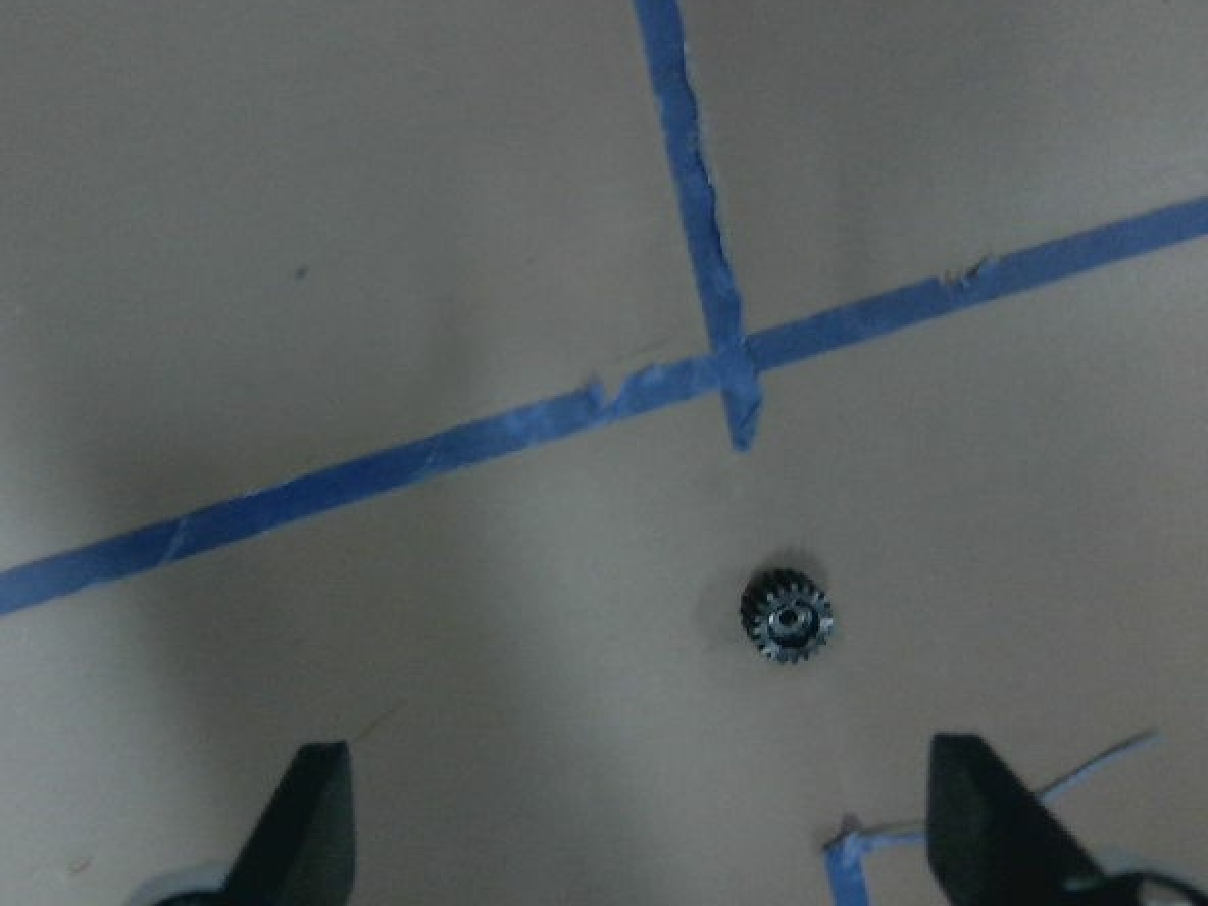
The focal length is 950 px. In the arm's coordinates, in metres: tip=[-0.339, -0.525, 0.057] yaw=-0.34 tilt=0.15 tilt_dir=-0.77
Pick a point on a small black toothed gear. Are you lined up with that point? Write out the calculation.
Small black toothed gear: pixel (788, 621)
Spot straight below the gripper: (568, 591)
Error right in the image: about 0.056 m
Error up in the image: about -0.010 m
Image right, in the arm's axes = (cos(yaw), sin(yaw)) = (cos(-0.34), sin(-0.34)) = (0.943, -0.333)
Image up, in the arm's axes = (-sin(yaw), cos(yaw)) = (0.333, 0.943)
Move = error right * image right + error up * image up = 0.056 * (0.943, -0.333) + (-0.010) * (0.333, 0.943) = (0.049, -0.028) m
New position = tip + move = (-0.339, -0.525) + (0.049, -0.028) = (-0.290, -0.553) m
Length of the move = sqrt(0.049^2 + (-0.028)^2) = 0.056 m
Lined up (within 0.02 m)? 0.056 >= 0.02, so no
